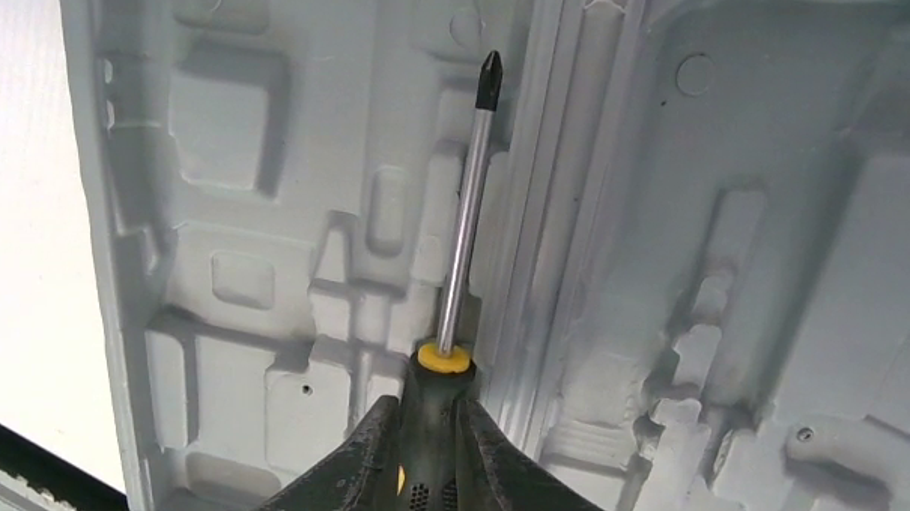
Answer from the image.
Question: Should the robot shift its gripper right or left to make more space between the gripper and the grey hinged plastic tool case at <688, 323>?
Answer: left

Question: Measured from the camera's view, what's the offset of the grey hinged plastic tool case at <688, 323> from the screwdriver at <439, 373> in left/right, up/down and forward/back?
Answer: right by 2.5 inches, up by 0.5 inches, back by 0.3 inches

